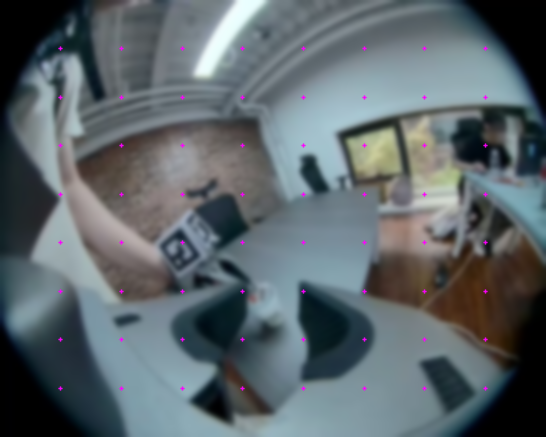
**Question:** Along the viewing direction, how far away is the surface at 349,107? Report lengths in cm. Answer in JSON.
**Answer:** {"estimate_cm": 129.2}

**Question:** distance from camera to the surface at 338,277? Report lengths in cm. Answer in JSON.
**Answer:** {"estimate_cm": 31.4}

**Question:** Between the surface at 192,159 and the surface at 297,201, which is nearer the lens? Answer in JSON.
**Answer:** {"estimate": "surface at 297,201"}

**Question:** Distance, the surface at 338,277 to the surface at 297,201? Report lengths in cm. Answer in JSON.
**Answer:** {"estimate_cm": 92.2}

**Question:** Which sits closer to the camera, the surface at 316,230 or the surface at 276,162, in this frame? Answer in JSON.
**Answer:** {"estimate": "surface at 316,230"}

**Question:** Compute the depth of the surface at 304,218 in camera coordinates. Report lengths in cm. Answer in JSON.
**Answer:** {"estimate_cm": 77.4}

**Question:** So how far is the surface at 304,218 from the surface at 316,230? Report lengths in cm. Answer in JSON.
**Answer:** {"estimate_cm": 19.8}

